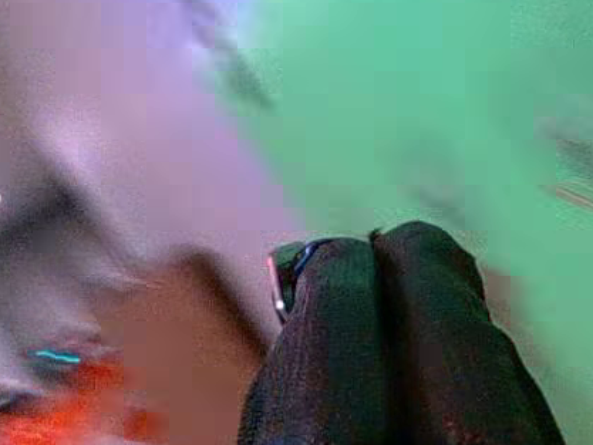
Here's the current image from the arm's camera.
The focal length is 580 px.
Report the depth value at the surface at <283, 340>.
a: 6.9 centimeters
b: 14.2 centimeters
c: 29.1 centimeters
a: 6.9 centimeters

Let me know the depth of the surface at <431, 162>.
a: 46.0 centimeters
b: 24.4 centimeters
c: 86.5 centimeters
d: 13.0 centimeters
b: 24.4 centimeters

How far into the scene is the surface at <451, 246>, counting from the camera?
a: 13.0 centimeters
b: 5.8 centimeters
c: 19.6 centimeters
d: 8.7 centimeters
d: 8.7 centimeters

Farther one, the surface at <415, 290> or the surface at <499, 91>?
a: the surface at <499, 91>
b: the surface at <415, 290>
a: the surface at <499, 91>

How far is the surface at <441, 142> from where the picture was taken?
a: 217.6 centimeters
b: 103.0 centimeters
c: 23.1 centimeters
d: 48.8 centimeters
c: 23.1 centimeters

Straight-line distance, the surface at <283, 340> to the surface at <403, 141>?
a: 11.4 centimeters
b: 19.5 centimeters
b: 19.5 centimeters

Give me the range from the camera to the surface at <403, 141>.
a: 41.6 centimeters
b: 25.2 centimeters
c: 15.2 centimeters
b: 25.2 centimeters

